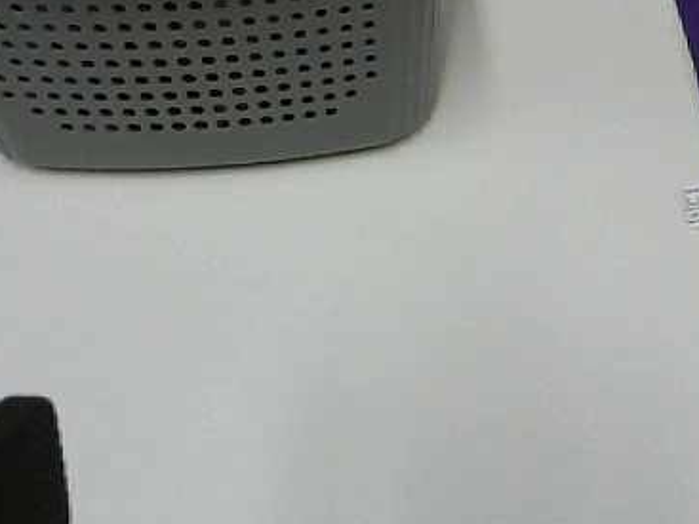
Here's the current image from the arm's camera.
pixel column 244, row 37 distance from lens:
40.1 centimeters
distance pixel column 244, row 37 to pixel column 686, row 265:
22.6 centimeters
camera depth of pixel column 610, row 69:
51.1 centimeters
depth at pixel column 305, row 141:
46.0 centimeters
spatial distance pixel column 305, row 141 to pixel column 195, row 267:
8.0 centimeters
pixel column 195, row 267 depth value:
44.4 centimeters
